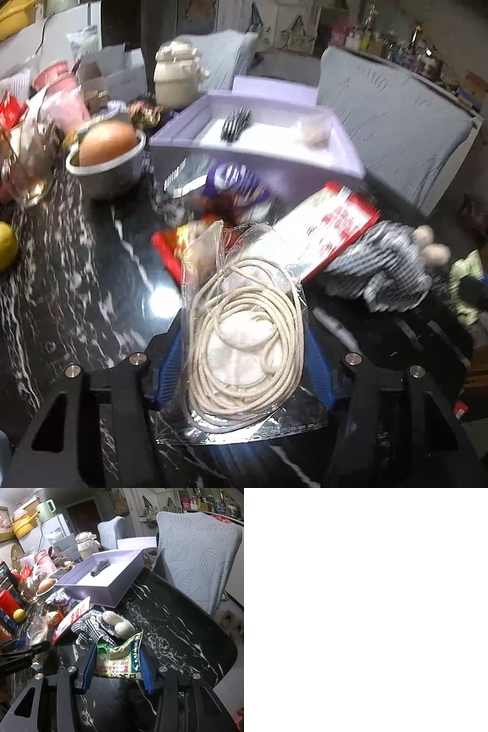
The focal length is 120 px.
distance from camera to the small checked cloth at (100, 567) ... 41 centimetres
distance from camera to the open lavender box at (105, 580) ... 36 centimetres
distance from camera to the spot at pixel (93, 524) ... 293 centimetres
